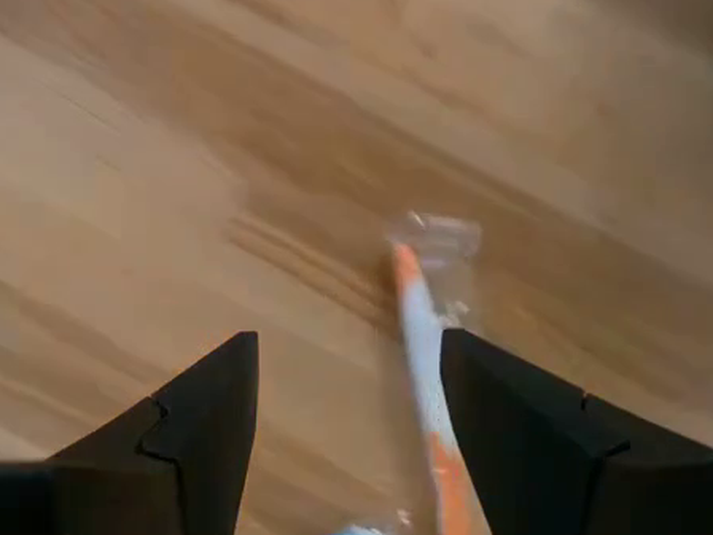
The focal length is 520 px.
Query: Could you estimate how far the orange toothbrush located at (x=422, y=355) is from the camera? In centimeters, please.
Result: I'd say 17.5 cm.
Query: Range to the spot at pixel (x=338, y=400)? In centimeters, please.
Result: The depth is 18.1 cm.
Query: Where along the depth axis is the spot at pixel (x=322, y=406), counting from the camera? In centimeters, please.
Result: About 18.1 cm.
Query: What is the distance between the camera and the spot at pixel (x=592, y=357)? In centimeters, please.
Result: It's about 17.7 cm away.
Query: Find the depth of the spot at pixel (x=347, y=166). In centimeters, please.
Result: It's roughly 16.8 cm from the lens.
